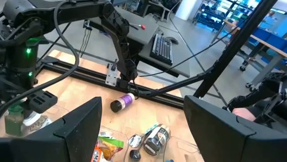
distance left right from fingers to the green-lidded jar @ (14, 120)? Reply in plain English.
The lateral shift required before the jaws line up with the green-lidded jar @ (14, 120) is 289mm to the left.
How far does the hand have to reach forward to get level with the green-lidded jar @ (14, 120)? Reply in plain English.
Only counting the approach direction, the green-lidded jar @ (14, 120) is forward of the fingertip plane by 239mm.
